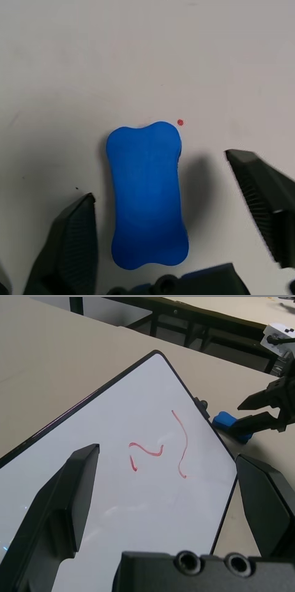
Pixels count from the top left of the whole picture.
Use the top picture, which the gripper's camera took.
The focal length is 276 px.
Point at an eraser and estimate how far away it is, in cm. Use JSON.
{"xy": [146, 195], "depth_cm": 14.7}
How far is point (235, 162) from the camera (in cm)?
12.0
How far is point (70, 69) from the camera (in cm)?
15.7
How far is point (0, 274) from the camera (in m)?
0.16
